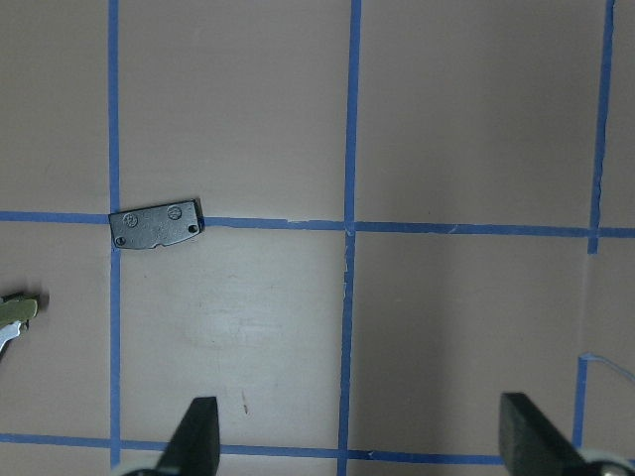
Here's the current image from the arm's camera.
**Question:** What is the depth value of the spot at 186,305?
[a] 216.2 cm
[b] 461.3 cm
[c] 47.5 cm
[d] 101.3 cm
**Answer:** [c] 47.5 cm

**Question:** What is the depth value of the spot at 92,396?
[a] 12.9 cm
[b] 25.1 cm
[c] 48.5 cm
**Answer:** [c] 48.5 cm

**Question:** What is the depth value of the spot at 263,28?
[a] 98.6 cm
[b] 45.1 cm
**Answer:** [b] 45.1 cm

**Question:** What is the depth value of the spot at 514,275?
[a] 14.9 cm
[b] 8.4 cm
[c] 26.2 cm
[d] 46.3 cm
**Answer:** [d] 46.3 cm

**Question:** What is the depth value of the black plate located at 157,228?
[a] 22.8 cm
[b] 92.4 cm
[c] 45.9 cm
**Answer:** [c] 45.9 cm

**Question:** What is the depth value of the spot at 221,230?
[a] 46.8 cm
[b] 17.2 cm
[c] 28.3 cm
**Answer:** [a] 46.8 cm

